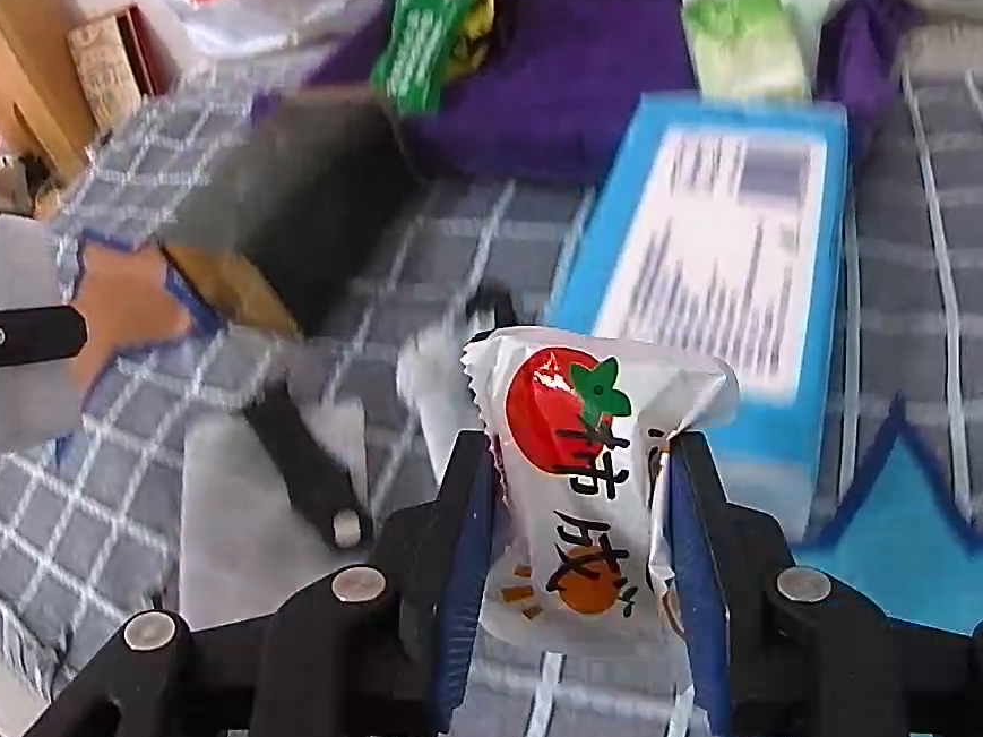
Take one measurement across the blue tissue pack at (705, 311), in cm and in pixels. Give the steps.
Real size ≈ 9.1 cm
Endpoints: (554, 297), (833, 324)
Size in the image = √((833 − 554)² + (324 − 297)²) = 280 px
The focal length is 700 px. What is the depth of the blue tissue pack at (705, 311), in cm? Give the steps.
Depth = focal length × real size / size in the image = 700 × 9.1 / 280 = 22.8 cm
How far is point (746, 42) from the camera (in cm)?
34.3
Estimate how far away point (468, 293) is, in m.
0.315
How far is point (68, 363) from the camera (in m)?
0.201
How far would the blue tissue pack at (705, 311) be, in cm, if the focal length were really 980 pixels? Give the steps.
Depth = focal length × real size / size in the image = 980 × 9.1 / 280 = 31.9 cm
